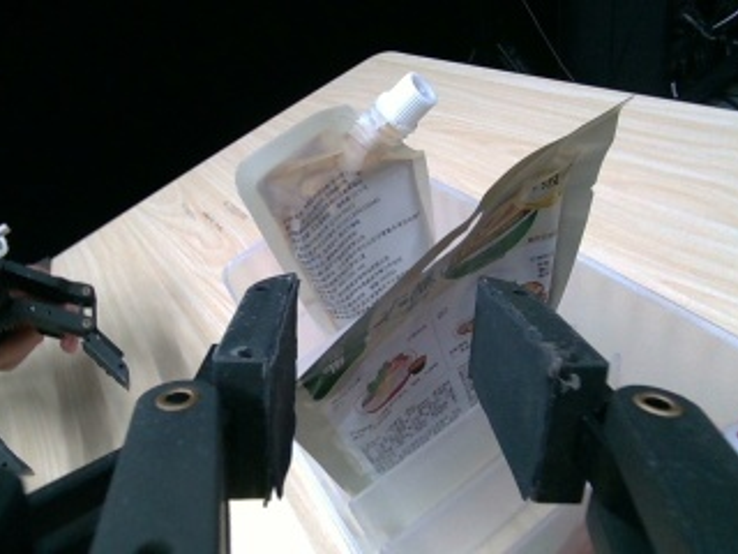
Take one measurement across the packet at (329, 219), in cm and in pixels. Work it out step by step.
True size ≈ 8.7 cm
Endpoints: (275, 252), (425, 161)
Apparent size = sqrt((425 - 275)^2 + (252 - 161)^2) = 175 px
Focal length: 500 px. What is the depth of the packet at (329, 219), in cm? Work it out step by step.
Depth = focal length * true size / apparent size = 500 * 8.7 / 175 = 24.9 cm
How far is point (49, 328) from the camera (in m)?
0.321
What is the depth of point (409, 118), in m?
0.208
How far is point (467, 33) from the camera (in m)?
1.398
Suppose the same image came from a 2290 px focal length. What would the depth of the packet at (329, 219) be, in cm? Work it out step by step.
Depth = focal length * true size / apparent size = 2290 * 8.7 / 175 = 113.8 cm
